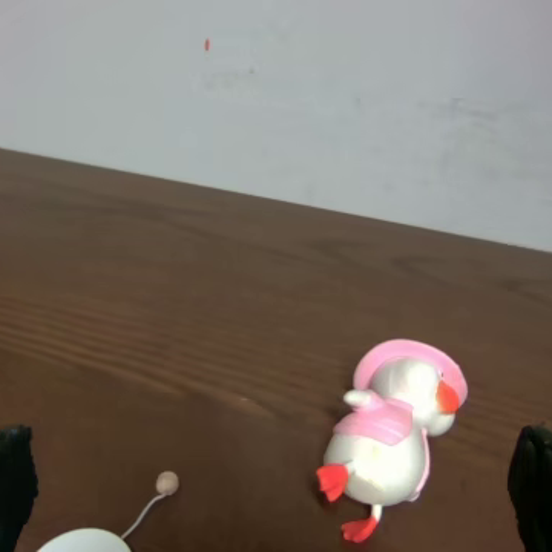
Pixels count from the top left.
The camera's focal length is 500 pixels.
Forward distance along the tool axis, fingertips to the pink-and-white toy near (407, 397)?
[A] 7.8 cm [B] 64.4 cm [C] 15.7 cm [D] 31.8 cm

C

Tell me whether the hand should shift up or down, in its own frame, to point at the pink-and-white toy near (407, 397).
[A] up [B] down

B

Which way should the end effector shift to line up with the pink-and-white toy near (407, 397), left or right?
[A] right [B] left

A

